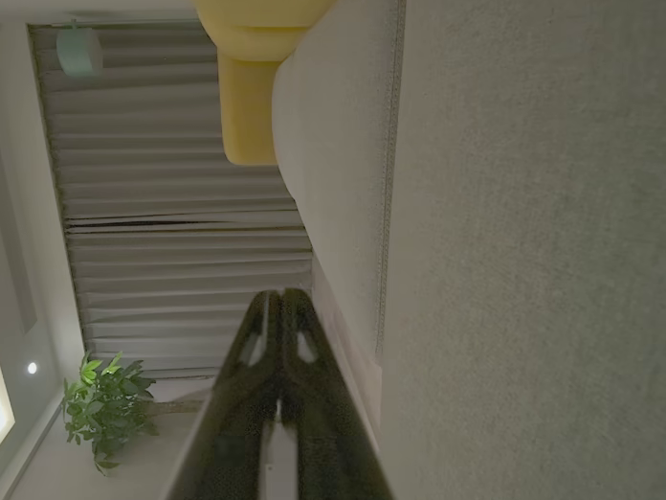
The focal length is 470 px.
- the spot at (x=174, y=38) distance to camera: 11 ft
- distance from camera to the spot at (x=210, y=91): 12 ft
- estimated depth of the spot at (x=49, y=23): 10 ft
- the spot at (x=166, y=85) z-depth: 11 ft
